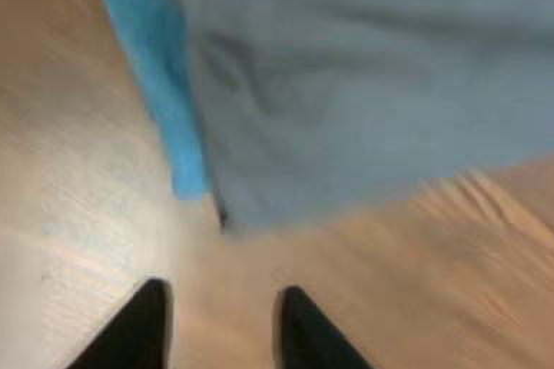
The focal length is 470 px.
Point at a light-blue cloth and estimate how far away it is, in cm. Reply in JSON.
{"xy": [148, 37], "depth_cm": 21.9}
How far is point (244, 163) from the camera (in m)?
0.246
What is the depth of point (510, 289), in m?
0.282
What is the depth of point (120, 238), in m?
0.262
